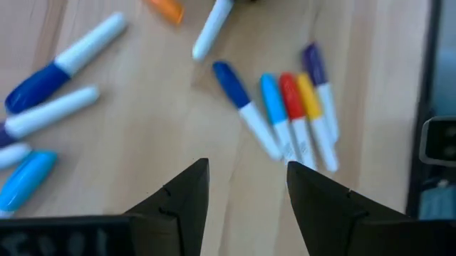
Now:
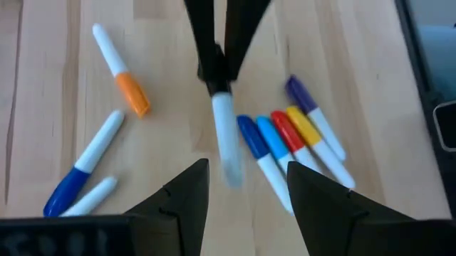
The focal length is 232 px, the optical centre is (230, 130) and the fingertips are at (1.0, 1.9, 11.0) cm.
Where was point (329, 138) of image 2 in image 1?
[329, 116]
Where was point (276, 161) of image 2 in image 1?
[272, 125]
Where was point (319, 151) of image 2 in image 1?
[316, 126]
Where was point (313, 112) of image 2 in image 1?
[322, 86]
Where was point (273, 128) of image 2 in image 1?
[278, 90]
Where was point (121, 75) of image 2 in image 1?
out of view
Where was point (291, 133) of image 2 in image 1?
[294, 100]
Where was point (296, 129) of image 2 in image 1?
[300, 97]
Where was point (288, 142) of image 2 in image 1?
[288, 109]
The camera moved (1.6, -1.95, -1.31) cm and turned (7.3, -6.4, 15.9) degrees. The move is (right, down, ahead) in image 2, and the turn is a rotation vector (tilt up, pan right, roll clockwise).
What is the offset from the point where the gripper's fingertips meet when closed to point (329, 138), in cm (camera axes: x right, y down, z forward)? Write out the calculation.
Same point in image 1: (329, 116)
Lens distortion: small
Without the rotation = (329, 116) rotated by (-7.3, 6.4, -15.9) degrees = (356, 114)
Parallax in x = 356 - 329 = 27 px
Pixels from centre = 356 - 230 = 126 px
Depth = (focal length * move right - pixels from centre * move ahead) / parallax = (232 * 1.6 - 126 * (-1.31)) / 27 = (371.2 - (-165.06)) / 27 = 536.26 / 27 = 19.9 cm
Right of the camera = (x - centre x) * depth / focal length = (329 - 230) * 19.9 / 232 = 8.5 cm
Down from the camera = (y - centre y) * depth / focal length = (138 - 130) * 19.9 / 232 = 0.7 cm
From the fingertips = (right, down, depth) - fingertips = (8.5, 0.7, 19.9) - (1.0, 1.9, 11.0) = (7.5, -1.2, 8.9) cm
Between the fingers? no
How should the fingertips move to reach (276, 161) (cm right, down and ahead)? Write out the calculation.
Same point in image 1: (272, 125)
Lens distortion: small
Without the rotation = (272, 125) rotated by (-7.3, 6.4, -15.9) degrees = (300, 139)
Parallax in x = 300 - 276 = 24 px
Pixels from centre = 300 - 230 = 70 px
Depth = (focal length * move right - pixels from centre * move ahead) / parallax = (232 * 1.6 - 70 * (-1.31)) / 24 = (371.2 - (-91.7)) / 24 = 462.9 / 24 = 19.3 cm
Right of the camera = (x - centre x) * depth / focal length = (276 - 230) * 19.3 / 232 = 3.8 cm
Down from the camera = (y - centre y) * depth / focal length = (161 - 130) * 19.3 / 232 = 2.6 cm
From the fingertips = (right, down, depth) - fingertips = (3.8, 2.6, 19.3) - (1.0, 1.9, 11.0) = (2.8, 0.7, 8.3) cm
Between the fingers? no
